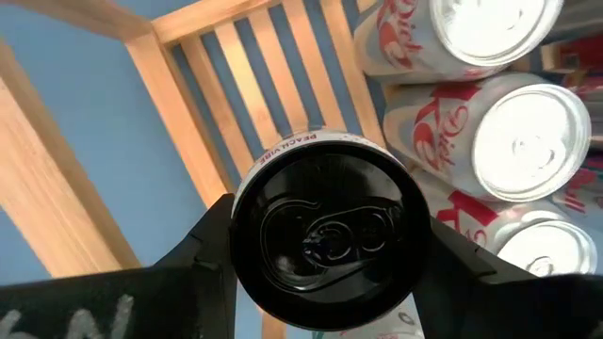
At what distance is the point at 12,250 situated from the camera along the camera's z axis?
26.7cm

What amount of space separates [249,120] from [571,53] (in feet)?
0.83

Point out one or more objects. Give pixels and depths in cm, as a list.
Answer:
- black lid (324, 231): 9.2 cm

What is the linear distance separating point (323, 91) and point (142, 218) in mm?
184

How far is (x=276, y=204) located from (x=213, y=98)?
165 mm

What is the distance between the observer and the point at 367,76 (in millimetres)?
238

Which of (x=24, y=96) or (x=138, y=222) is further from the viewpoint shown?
(x=138, y=222)

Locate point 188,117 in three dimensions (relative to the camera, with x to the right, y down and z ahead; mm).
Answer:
(-80, -37, 208)

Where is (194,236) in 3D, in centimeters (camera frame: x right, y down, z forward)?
(-2.9, 1.7, 7.9)

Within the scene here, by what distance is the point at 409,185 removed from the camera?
9.1 cm

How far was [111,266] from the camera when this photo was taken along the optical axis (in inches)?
3.65

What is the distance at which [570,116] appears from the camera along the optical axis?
0.454 feet

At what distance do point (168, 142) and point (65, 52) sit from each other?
3.74 inches

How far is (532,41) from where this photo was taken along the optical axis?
12.6 centimetres

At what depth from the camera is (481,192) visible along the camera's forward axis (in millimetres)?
150

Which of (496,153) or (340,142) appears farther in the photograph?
(496,153)

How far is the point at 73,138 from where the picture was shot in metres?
0.24

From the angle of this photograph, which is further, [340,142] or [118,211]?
[118,211]
